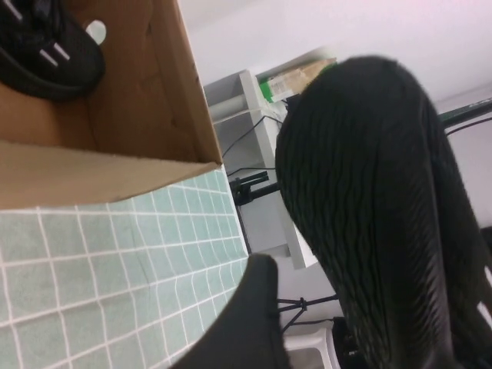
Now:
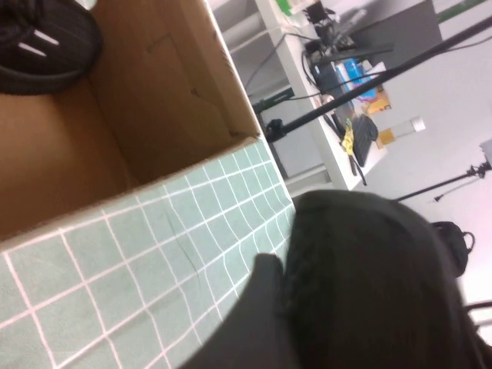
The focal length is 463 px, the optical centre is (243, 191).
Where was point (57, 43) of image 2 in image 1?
[68, 59]
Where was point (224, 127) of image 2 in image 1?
[194, 152]
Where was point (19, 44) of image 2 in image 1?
[40, 50]
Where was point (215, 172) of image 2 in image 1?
[180, 206]
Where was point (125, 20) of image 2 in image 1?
[127, 57]
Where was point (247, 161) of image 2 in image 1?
[211, 207]
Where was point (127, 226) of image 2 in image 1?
[94, 226]
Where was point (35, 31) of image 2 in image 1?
[55, 44]
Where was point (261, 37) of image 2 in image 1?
[243, 115]
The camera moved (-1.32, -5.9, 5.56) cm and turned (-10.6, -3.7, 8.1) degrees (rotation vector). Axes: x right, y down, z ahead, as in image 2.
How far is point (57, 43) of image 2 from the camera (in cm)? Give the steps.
Match in image 1: (68, 59)
Lens distortion: small
Corrected for the turn = (68, 59) rotated by (10.6, 3.7, -8.1) degrees = (67, -9)
Disparity in y = -9 - 43 = -52 px
Pixels from centre = -9 - 191 = -200 px
Depth = (focal length × move down - pixels from centre × move ahead) / disparity = (463 × (-5.9) - (-200) × 5.56) / (-52) = (-2731.7 - (-1112)) / (-52) = -1619.7 / (-52) = 31.1 cm
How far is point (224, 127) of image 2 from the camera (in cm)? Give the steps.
Match in image 1: (194, 152)
Lens distortion: small
Corrected for the turn = (194, 152) rotated by (10.6, 3.7, -8.1) degrees = (212, 70)
Disparity in y = 70 - 127 = -57 px
Pixels from centre = 70 - 191 = -121 px
Depth = (focal length × move down - pixels from centre × move ahead) / disparity = (463 × (-5.9) - (-121) × 5.56) / (-57) = (-2731.7 - (-672.76)) / (-57) = -2058.94 / (-57) = 36.1 cm
